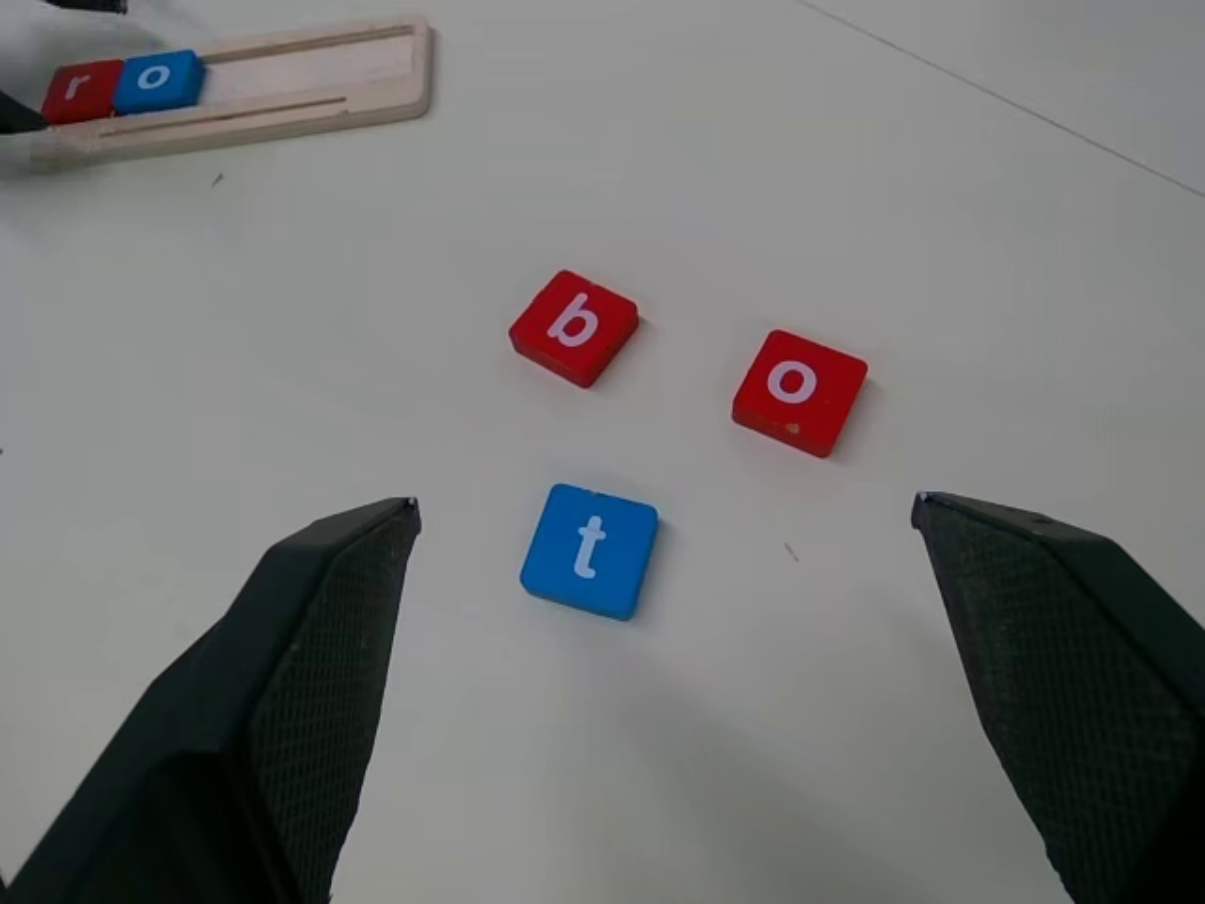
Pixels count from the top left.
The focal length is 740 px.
For a two-finger grasp, how wide is the blue tile near x=592, y=545?
1) 5.3 cm 2) 16.0 cm 3) 9.2 cm 4) 3.0 cm
Answer: 4
Do you know how wide the red block near x=797, y=394 is?
1) 5.3 cm 2) 9.9 cm 3) 2.9 cm 4) 1.6 cm
Answer: 3
Find the distance between the red block near x=797, y=394 and the camera.
1) 20.6 cm 2) 9.7 cm 3) 30.0 cm 4) 14.2 cm
Answer: 1
